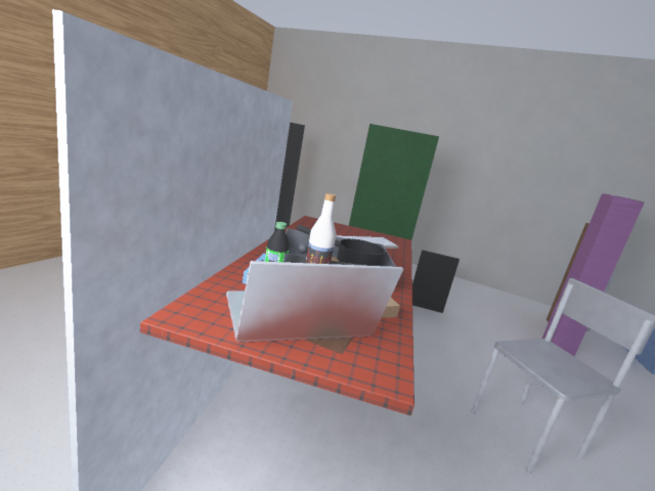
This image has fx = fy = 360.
Q: does the spot at <288, 310> exceed 6ft in distance from the camera
A: Nope
Q: Which sits in front relative to the camera, the laptop @ <310, 301> or the bottle @ <322, 235>?
A: The nearer one is the laptop.
Q: Let me know the depth of the spot at <511, 373>. Round it.
A: Its depth is about 8ft.
Q: Of the spot at <281, 249> and the spot at <350, 253>, which lies nearer to the camera?
A: I'd say the spot at <281, 249>.
Q: Work out how far the spot at <227, 160> is from the camera's viewpoint. Round it.
A: About 4ft.
Q: Would the spot at <391, 248> be more than 8ft from the camera in this shot?
A: Nope
